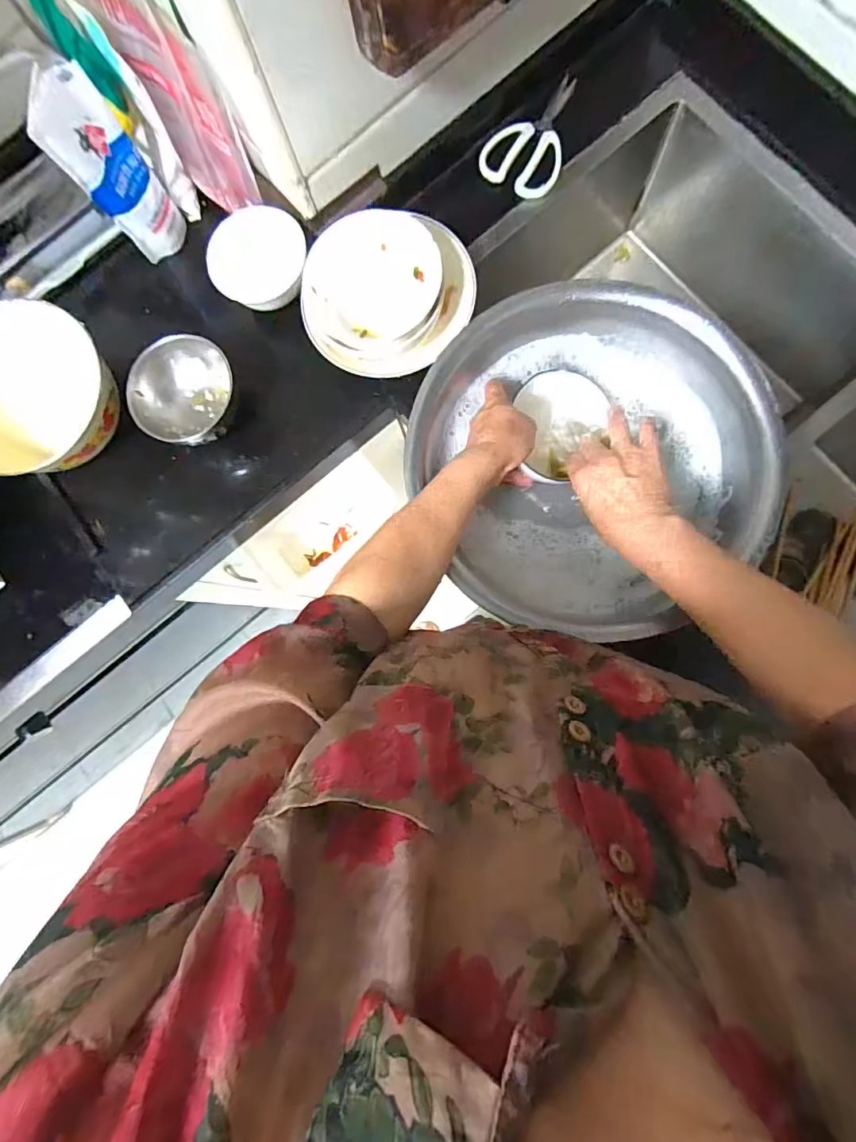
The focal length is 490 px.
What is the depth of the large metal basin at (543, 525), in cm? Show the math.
Opposite edges: (404, 459), (786, 459)
True size ≈ 38.2 cm
Size in the image = 786 - 404 = 382 px
Distance = focal length · true size / size in the image = 490 · 38.2 / 382 = 49.0 cm
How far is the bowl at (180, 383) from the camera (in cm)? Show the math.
Opposite edges: (180, 334), (180, 446)
True size ≈ 13.1 cm
Size in the image = 446 - 334 = 112 px
Distance = focal length · true size / size in the image = 490 · 13.1 / 112 = 57.3 cm
